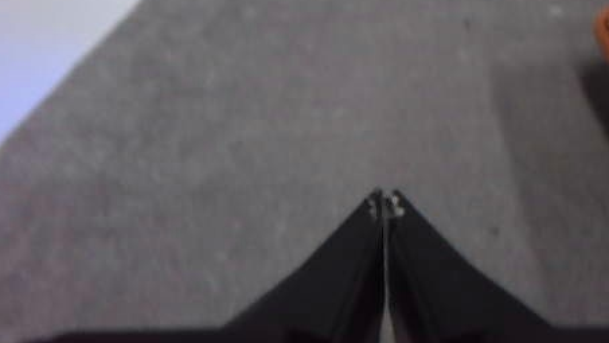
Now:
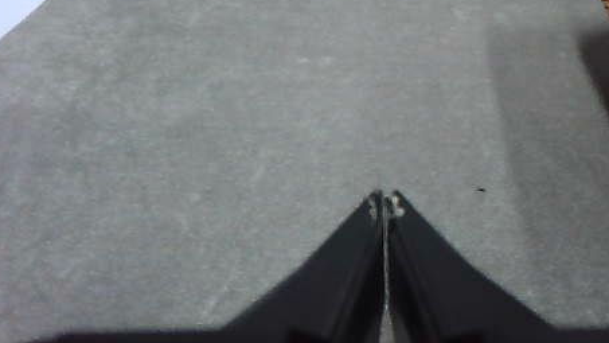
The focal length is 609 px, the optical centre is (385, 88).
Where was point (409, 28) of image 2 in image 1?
[416, 73]
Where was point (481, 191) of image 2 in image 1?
[495, 233]
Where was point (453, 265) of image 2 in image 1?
on the gripper
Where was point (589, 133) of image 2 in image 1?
[595, 167]
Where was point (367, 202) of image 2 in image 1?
on the gripper
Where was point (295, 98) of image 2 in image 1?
[310, 152]
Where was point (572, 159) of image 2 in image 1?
[580, 194]
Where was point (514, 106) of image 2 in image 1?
[521, 145]
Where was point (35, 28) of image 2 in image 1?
[62, 100]
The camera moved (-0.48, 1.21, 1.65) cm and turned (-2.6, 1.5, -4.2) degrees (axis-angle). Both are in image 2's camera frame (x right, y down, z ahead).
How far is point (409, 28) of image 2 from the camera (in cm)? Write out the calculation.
In image 1: (416, 73)
Lens distortion: small
Corrected for the turn = (416, 73) rotated by (2.6, -1.5, 4.2) degrees = (402, 47)
Shift in y = 47 − 28 = 19 px
Pixels from centre = 47 − 88 = -41 px
Depth = (focal length × move down − pixels from centre × move ahead) / shift = (609 × 1.21 − (-41) × 1.65) / 19 = (736.89 − (-67.65)) / 19 = 804.54 / 19 = 42.3 cm
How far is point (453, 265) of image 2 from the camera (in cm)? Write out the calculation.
In image 1: it moves with the camera, so can't triangulate
Depth ≈ 9.6 cm
